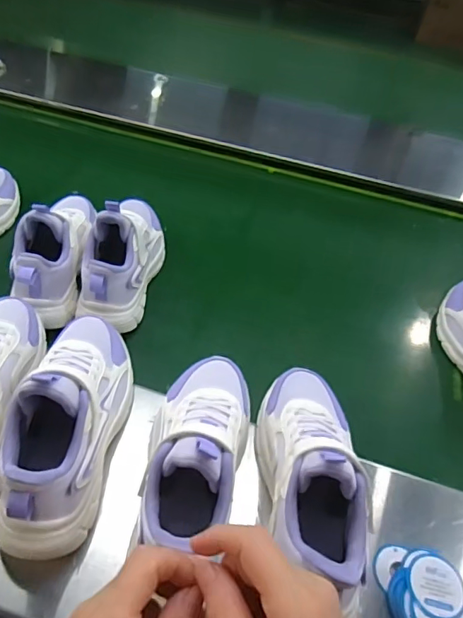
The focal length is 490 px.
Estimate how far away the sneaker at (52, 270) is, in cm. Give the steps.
Edges: (77, 195), (48, 330)
Actual size across the view ≈ 18.0 cm
Size in pixels = √((77 - 48)² + (330 - 195)²) = 138 px
Distance from the camera = focal length · actual size / size in pixels = 490 · 18.0 / 138 = 63.9 cm
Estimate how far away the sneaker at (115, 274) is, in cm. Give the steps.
Edges: (143, 200), (100, 318)
Actual size across the view ≈ 16.7 cm
Size in pixels = √((143 - 100)² + (318 - 200)²) = 126 px
Distance from the camera = focal length · actual size / size in pixels = 490 · 16.7 / 126 = 64.9 cm
